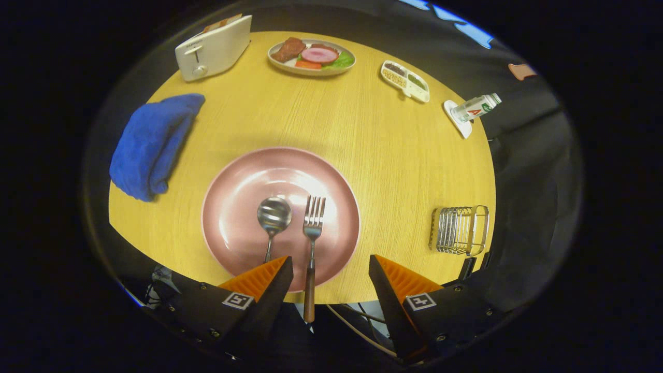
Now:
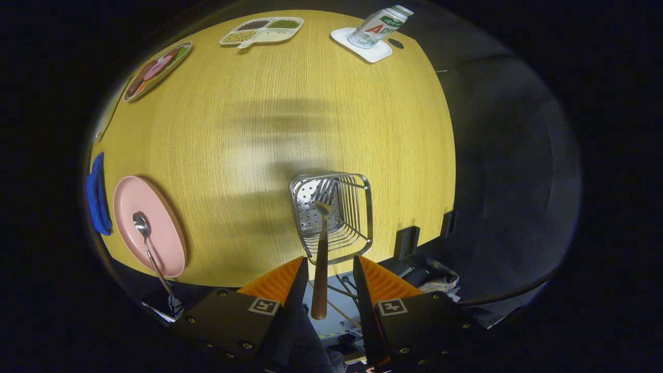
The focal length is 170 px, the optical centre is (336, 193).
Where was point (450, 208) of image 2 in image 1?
[488, 250]
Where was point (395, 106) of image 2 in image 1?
[474, 174]
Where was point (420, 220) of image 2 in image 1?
[477, 253]
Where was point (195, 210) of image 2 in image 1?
[365, 218]
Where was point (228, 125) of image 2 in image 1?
[406, 159]
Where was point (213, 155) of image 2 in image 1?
[395, 177]
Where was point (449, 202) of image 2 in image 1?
[488, 246]
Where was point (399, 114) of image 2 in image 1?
[475, 180]
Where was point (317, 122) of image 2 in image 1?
[447, 177]
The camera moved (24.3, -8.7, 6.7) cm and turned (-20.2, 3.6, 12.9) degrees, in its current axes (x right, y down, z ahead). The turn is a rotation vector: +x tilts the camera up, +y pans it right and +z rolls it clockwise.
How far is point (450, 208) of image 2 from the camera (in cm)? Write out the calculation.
Same point in image 1: (488, 250)
Lens distortion: too large to triangulate
Estimated depth ≈ 41.9 cm
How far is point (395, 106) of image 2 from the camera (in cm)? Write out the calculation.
Same point in image 1: (474, 174)
Lens distortion: too large to triangulate
Estimated depth ≈ 29.5 cm
